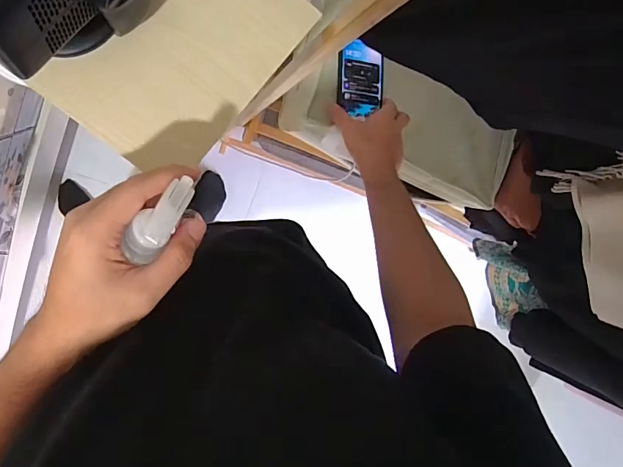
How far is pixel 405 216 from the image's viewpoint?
1.694 ft

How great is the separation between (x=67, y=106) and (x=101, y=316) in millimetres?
170

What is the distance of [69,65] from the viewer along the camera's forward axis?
0.298 m

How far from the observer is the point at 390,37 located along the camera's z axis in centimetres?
42.4

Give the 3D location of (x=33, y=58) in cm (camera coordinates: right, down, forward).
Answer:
(-15.1, -10.6, 20.9)

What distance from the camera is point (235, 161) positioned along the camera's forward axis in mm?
1348

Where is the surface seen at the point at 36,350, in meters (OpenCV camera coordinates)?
(-0.184, 0.081, 0.258)

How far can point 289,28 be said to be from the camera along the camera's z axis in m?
0.342

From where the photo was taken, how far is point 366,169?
0.570 m

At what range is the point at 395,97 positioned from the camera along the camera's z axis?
817 millimetres

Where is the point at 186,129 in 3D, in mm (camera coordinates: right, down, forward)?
(-95, -83, 339)

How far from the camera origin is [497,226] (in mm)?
906

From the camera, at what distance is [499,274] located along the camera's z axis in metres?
1.016
